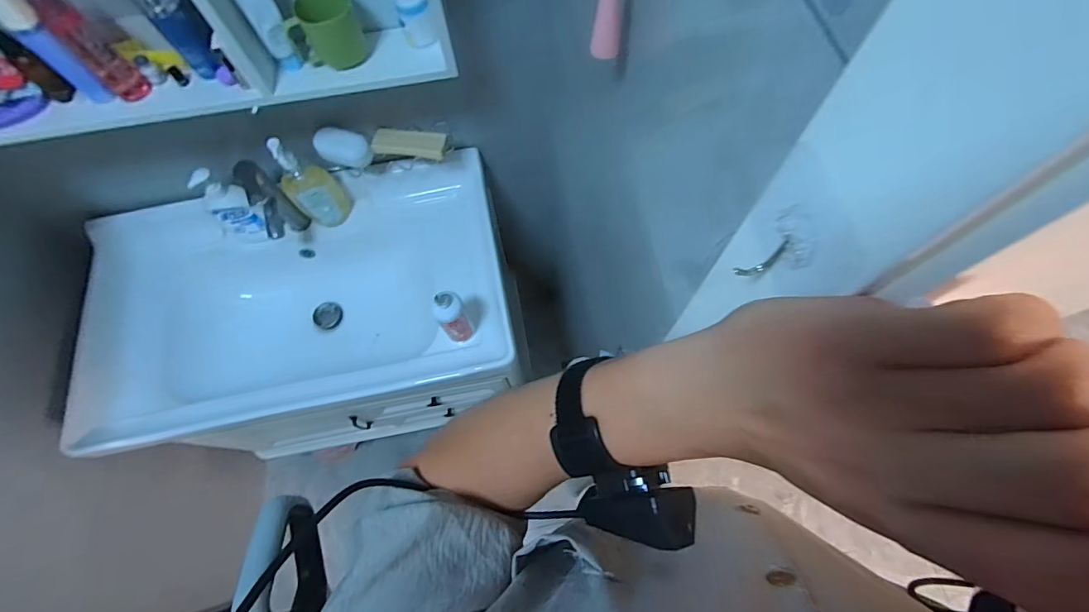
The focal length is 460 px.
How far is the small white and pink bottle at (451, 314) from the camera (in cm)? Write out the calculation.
Edge pixels: (439, 292), (463, 342)
Real span ≈ 9.8 cm
Span in pixels = √((463 - 439)² + (342 - 292)²) = 55 px
Depth = focal length · real span / span in pixels = 460 · 9.8 / 55 = 82.0 cm
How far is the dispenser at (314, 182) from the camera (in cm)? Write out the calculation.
Edge pixels: (265, 143), (351, 211)
Real span ≈ 21.4 cm
Span in pixels = √((351 - 265)² + (211 - 143)²) = 110 px
Depth = focal length · real span / span in pixels = 460 · 21.4 / 110 = 89.5 cm
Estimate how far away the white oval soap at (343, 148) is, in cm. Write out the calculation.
Edge pixels: (312, 140), (374, 155)
Real span ≈ 11.9 cm
Span in pixels = √((374 - 312)² + (155 - 140)²) = 64 px
Depth = focal length · real span / span in pixels = 460 · 11.9 / 64 = 85.5 cm
